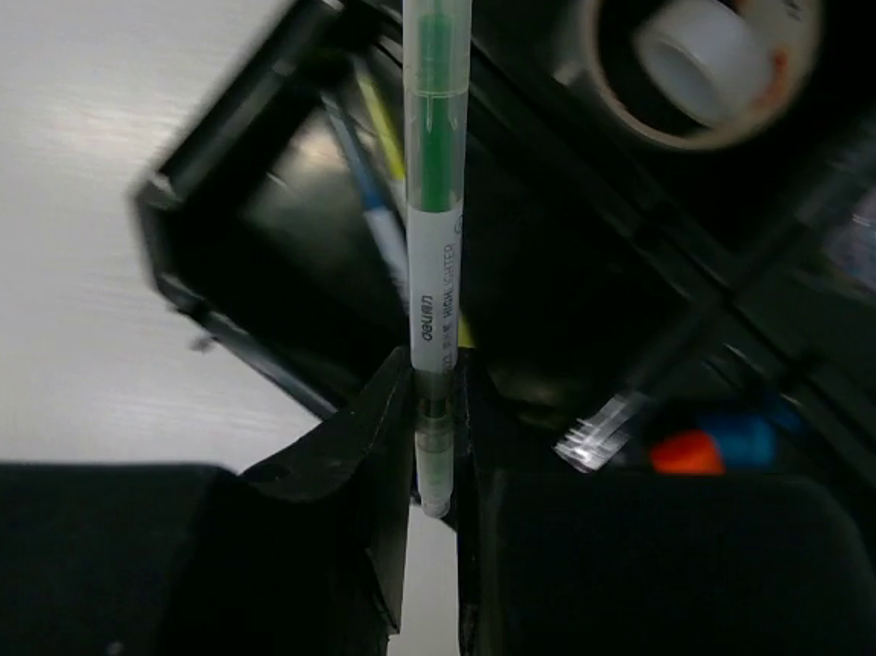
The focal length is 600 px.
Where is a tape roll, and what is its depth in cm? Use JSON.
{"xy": [698, 49], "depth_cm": 20.8}
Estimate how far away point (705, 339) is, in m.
0.19
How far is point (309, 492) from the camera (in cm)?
6.4
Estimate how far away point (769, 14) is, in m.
0.22
